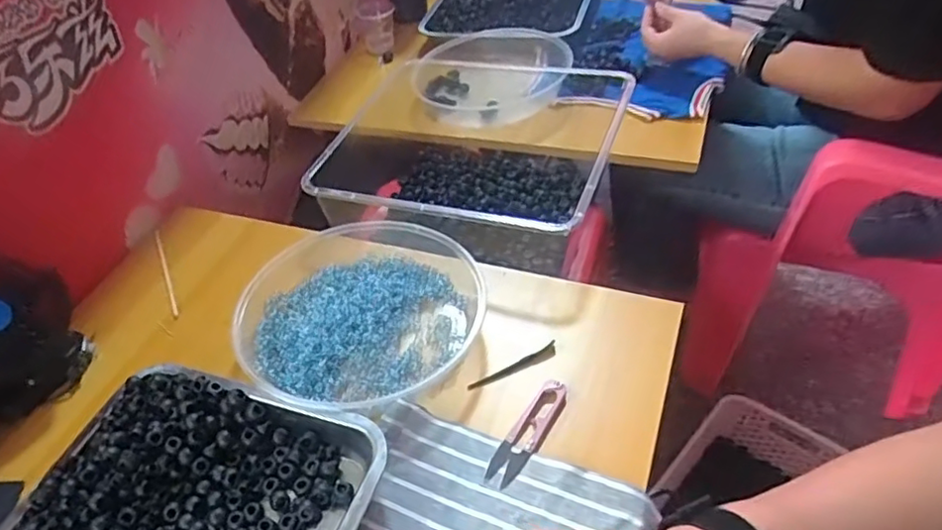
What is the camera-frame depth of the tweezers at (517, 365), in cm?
52.8
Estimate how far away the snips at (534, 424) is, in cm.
48.1
